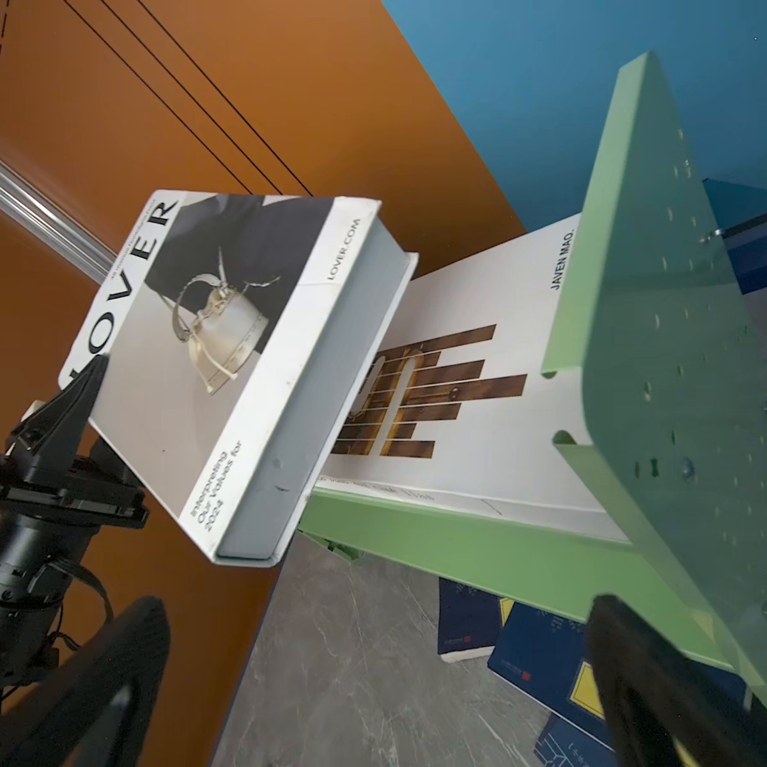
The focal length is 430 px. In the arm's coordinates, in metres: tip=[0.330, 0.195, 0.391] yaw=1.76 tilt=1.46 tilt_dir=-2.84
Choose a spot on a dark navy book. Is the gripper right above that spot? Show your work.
Dark navy book: pixel (468, 624)
Where the gripper would land: below the image
Error right in the image ≈ -0.179 m
Error up in the image ≈ 0.181 m
Image right, in the arm's axes = (cos(yaw), sin(yaw)) = (cos(1.76), sin(1.76)) = (-0.188, 0.982)
Image up, in the arm's axes = (-sin(yaw), cos(yaw)) = (-0.982, -0.188)
Move = error right × image right + error up × image up = -0.179 × (-0.188, 0.982) + 0.181 × (-0.982, -0.188) = (-0.144, -0.210) m
New position = tip + move = (0.330, 0.195) + (-0.144, -0.210) = (0.186, -0.015) m
Distance to move = √((-0.144)² + (-0.210)²) = 0.255 m
Lined up (within 0.02 m)? 0.255 ≥ 0.02, so no
